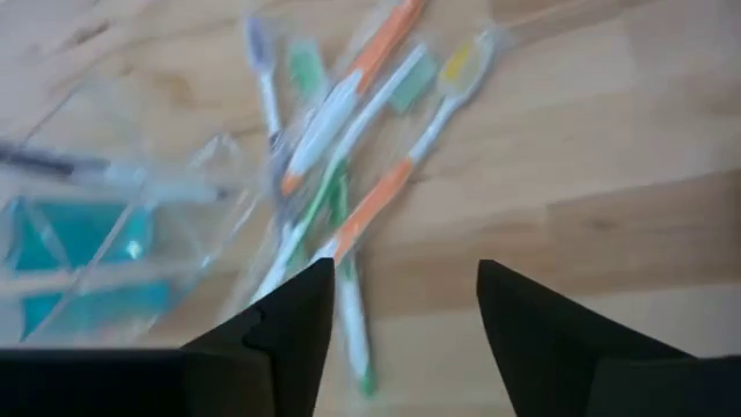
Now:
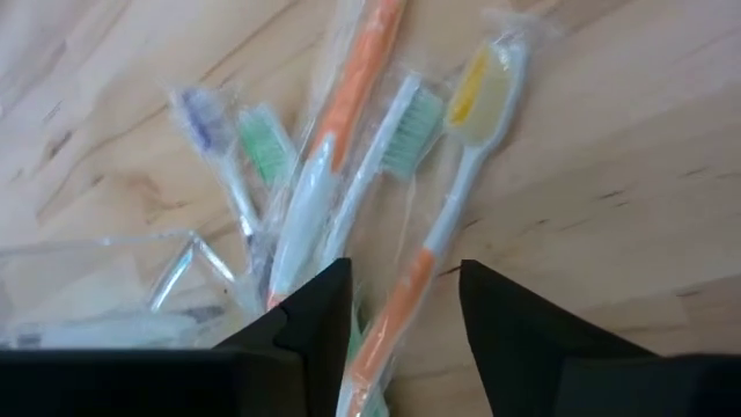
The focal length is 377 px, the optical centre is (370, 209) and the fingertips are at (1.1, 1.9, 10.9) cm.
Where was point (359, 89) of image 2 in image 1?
[387, 44]
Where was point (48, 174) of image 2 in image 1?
[71, 56]
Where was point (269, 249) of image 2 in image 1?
[291, 145]
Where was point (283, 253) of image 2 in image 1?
[307, 145]
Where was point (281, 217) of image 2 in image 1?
[308, 122]
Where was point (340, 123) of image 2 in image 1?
[369, 63]
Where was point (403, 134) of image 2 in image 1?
[408, 81]
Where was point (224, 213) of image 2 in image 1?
[252, 117]
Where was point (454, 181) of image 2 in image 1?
[434, 118]
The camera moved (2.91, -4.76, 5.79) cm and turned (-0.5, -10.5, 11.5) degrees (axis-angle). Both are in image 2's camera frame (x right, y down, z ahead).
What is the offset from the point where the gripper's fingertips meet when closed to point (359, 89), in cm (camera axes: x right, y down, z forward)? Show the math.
In image 1: (387, 44)
Lens distortion: small
Corrected for the turn = (387, 44) rotated by (0.5, 10.5, -11.5) degrees = (423, 30)
Disparity in x = 423 - 359 = 64 px
Pixels from centre = 423 - 370 = 53 px
Depth = (focal length · move right - pixels from centre · move ahead) / disparity = (377 · 2.91 - 53 · 5.79) / 64 = (1097.07 - 306.87) / 64 = 790.2 / 64 = 12.3 cm
Right of the camera = (x - centre x) · depth / focal length = (359 - 370) · 12.3 / 377 = -0.4 cm
Down from the camera = (y - centre y) · depth / focal length = (89 - 209) · 12.3 / 377 = -3.9 cm
From the fingertips = (right, down, depth) - fingertips = (-0.4, -3.9, 12.3) - (1.1, 1.9, 10.9) = (-1.5, -5.8, 1.4) cm
Is that point where the fingertips would close? no
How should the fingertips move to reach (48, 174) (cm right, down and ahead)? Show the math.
In image 1: (71, 56)
Lens distortion: small
Corrected for the turn = (71, 56) rotated by (0.5, 10.5, -11.5) degrees = (149, 120)
Disparity in x = 149 - 48 = 101 px
Pixels from centre = 149 - 370 = -221 px
Depth = (focal length · move right - pixels from centre · move ahead) / disparity = (377 · 2.91 - (-221) · 5.79) / 101 = (1097.07 - (-1279.59)) / 101 = 2376.66 / 101 = 23.5 cm
Right of the camera ≈ -20.4 cm
Down from the camera ≈ -2.3 cm
From the fingertips = (right, down, depth) - fingertips = (-20.4, -2.3, 23.5) - (1.1, 1.9, 10.9) = (-21.5, -4.2, 12.6) cm
Is that point where the fingertips would close? no
